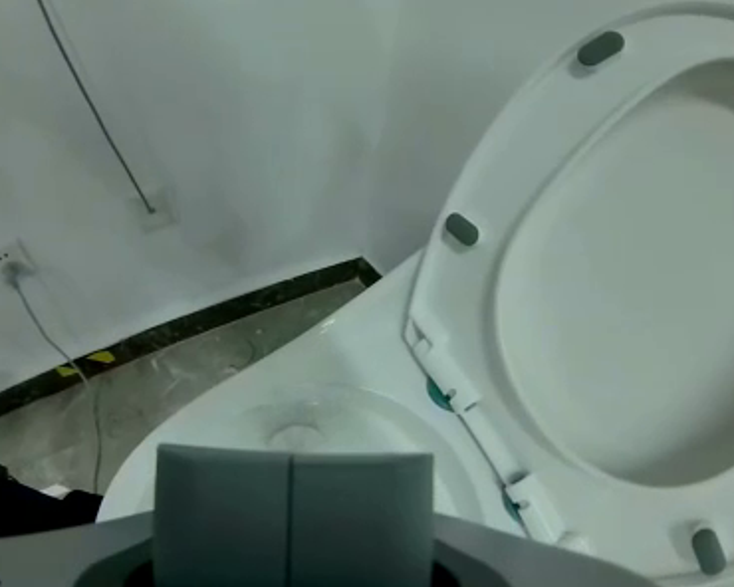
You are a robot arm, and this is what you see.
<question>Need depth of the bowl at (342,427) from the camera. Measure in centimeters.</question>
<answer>37.4</answer>
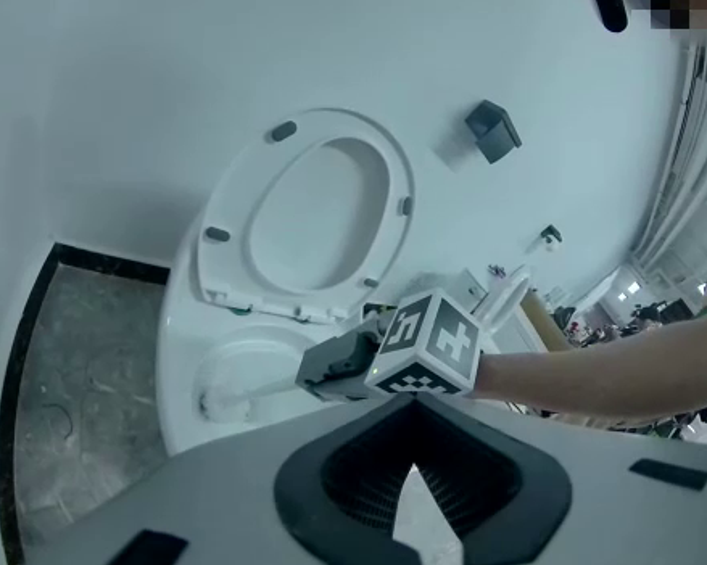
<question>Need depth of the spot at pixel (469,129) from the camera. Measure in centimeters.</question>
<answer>67.5</answer>
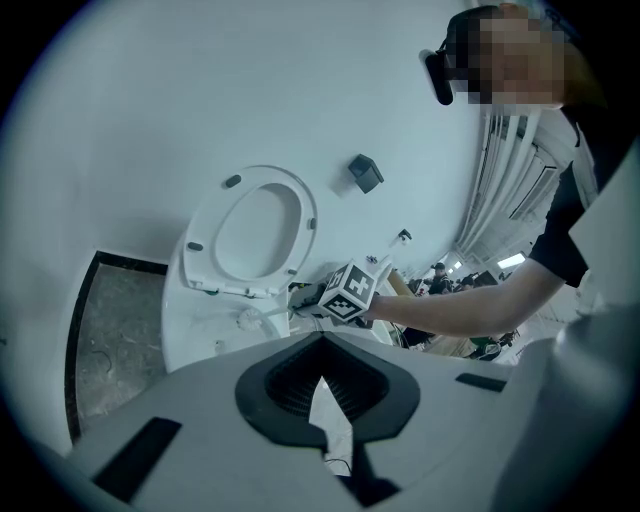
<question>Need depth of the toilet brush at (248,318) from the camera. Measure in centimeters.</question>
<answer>52.3</answer>
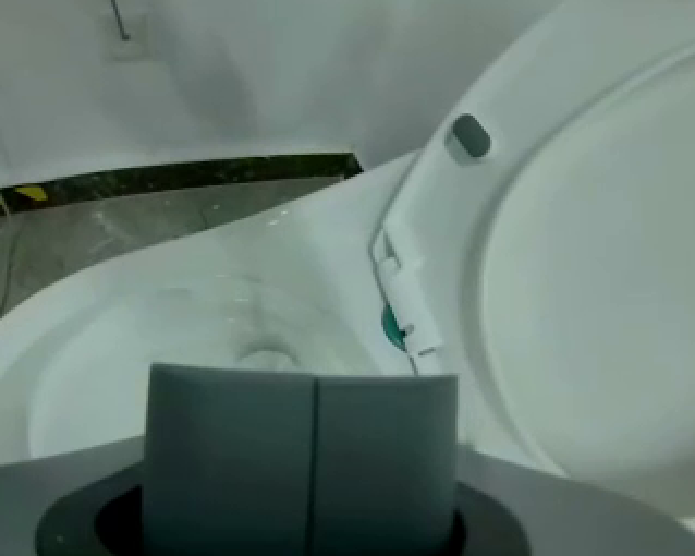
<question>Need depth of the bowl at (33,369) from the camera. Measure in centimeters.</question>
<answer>20.9</answer>
